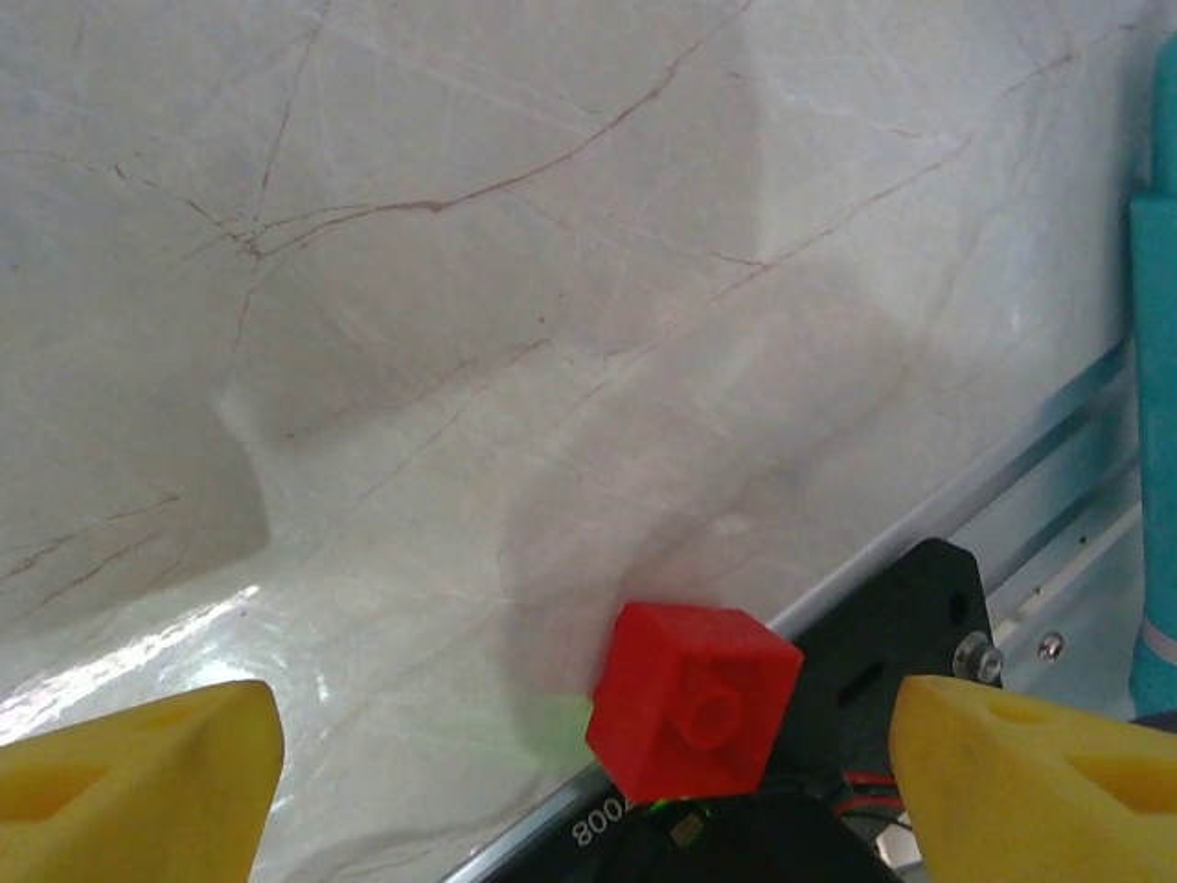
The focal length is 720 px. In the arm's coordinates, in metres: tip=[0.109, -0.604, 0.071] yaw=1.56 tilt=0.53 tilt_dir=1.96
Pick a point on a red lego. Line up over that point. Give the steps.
Red lego: pixel (692, 694)
Spot straight below the gripper: (465, 584)
Error right in the image ≈ 0.033 m
Error up in the image ≈ -0.020 m
Image right, in the arm's axes = (cos(yaw), sin(yaw)) = (cos(1.56), sin(1.56)) = (0.011, 1.000)
Image up, in the arm's axes = (-sin(yaw), cos(yaw)) = (-1.000, 0.011)
Move = error right × image right + error up × image up = 0.033 × (0.011, 1.000) + (-0.020) × (-1.000, 0.011) = (0.020, 0.033) m
New position = tip + move = (0.109, -0.604) + (0.020, 0.033) = (0.129, -0.571) m
Length of the move = √(0.020² + 0.033²) = 0.039 m
Lined up before the move (within 0.02 m)? 0.039 ≥ 0.02, so no
